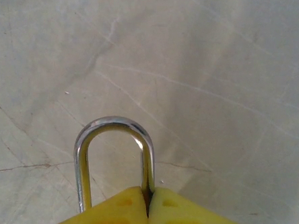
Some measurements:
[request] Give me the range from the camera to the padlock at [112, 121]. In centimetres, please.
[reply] 9.3
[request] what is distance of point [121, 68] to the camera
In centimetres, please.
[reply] 8.9
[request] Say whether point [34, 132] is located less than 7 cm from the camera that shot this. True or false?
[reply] false
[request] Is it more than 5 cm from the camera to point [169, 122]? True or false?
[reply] true
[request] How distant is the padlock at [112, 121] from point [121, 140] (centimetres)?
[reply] 0.8
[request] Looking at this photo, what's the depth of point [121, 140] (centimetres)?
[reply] 9.6
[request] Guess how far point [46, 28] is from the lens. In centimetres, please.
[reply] 8.8
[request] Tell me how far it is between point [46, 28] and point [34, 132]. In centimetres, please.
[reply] 3.9
